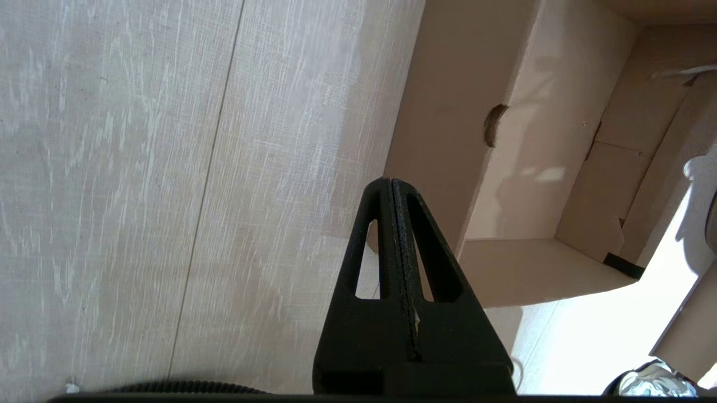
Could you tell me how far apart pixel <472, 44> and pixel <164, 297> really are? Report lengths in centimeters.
around 30.1 centimeters
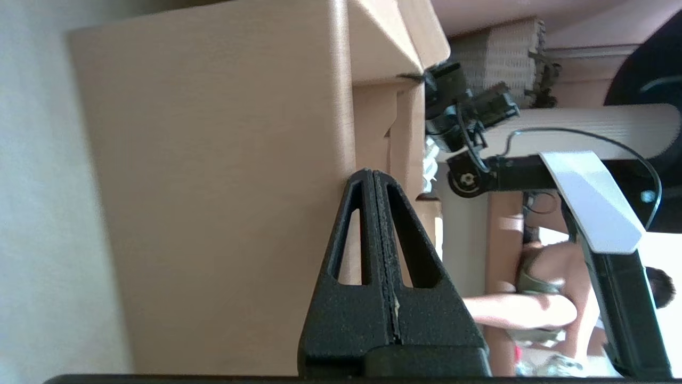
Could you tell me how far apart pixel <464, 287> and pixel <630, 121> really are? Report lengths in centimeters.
around 87.6 centimeters
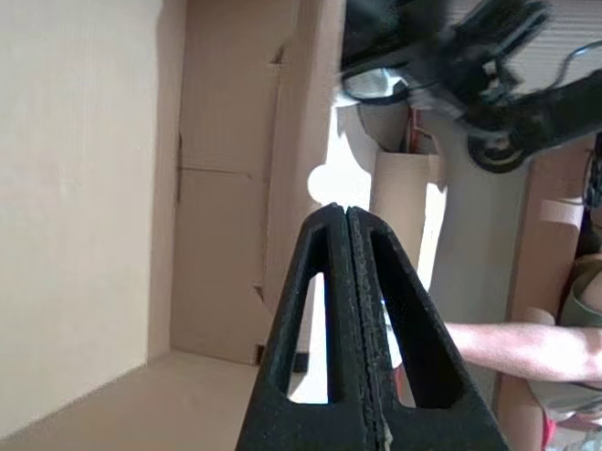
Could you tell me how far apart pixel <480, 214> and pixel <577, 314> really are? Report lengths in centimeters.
around 33.7 centimeters
